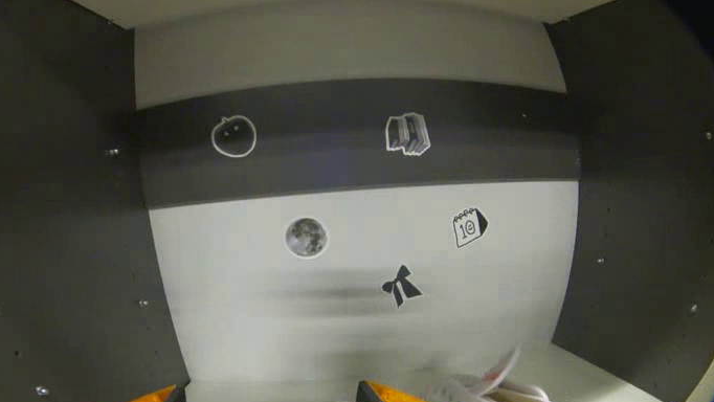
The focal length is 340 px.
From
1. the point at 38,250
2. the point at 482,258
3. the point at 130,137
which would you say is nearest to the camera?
the point at 38,250

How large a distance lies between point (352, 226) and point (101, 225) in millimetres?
228

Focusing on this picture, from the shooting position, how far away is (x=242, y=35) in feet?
0.912

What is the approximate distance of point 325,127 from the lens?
305 mm

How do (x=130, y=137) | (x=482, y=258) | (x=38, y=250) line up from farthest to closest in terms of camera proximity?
1. (x=482, y=258)
2. (x=130, y=137)
3. (x=38, y=250)

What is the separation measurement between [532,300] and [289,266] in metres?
0.313

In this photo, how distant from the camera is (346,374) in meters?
0.352

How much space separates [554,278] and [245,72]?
0.448 m

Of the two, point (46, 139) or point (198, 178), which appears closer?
point (46, 139)

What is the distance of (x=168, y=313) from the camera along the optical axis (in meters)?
0.300

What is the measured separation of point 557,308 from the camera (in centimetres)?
38.5

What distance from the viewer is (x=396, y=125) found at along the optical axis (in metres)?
0.316

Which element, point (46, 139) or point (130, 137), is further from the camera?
point (130, 137)

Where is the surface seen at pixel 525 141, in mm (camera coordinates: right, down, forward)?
(194, -80, 343)

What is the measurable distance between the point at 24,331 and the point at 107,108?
220 mm

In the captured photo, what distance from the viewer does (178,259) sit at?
11.80 inches

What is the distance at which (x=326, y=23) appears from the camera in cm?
29.0

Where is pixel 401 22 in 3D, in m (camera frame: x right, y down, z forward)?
(0.058, -0.210, 0.302)

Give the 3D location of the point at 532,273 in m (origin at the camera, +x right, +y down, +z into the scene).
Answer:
(0.225, 0.091, 0.371)

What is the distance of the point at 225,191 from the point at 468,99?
10.52 inches

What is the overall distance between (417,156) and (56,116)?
311 millimetres

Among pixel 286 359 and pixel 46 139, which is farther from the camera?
pixel 286 359

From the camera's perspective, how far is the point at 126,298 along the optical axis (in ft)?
0.746
